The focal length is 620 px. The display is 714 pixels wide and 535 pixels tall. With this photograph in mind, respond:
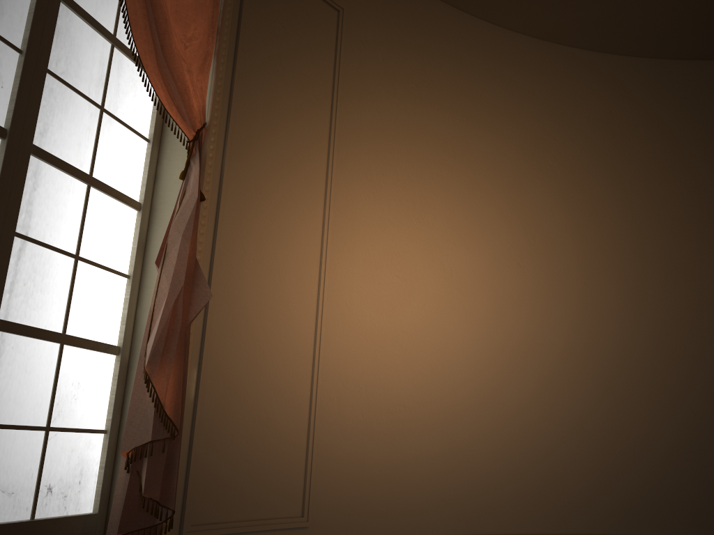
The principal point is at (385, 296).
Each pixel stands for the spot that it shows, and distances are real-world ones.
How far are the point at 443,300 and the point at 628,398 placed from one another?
1.42m

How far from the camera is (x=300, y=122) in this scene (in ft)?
10.5

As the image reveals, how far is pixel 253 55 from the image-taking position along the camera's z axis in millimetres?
2972

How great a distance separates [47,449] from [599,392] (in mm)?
3137

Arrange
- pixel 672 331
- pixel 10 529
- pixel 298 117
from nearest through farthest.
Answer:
pixel 10 529 → pixel 298 117 → pixel 672 331

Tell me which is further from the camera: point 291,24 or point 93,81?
point 291,24

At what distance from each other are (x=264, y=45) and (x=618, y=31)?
2.67 meters

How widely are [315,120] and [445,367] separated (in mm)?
1562

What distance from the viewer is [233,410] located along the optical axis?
265 centimetres

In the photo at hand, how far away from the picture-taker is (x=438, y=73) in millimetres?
4004

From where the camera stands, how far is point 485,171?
4046 mm

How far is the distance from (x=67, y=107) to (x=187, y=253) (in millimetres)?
686

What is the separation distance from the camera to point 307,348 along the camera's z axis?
3.03 m

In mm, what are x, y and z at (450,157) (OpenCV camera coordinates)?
(414, -883, 3928)

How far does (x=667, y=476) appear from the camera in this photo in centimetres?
391

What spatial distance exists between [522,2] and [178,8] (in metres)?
2.45

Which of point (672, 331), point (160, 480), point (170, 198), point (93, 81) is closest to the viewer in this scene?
point (160, 480)

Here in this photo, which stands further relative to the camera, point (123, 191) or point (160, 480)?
point (123, 191)

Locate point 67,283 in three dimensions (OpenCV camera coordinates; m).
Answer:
(-1.17, -0.04, 2.28)

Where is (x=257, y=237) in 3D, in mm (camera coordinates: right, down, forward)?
(-594, -270, 2870)

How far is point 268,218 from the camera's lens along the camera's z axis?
2.94 meters

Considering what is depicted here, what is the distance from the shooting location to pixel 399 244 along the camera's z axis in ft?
11.7

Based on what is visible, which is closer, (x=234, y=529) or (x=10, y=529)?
(x=10, y=529)
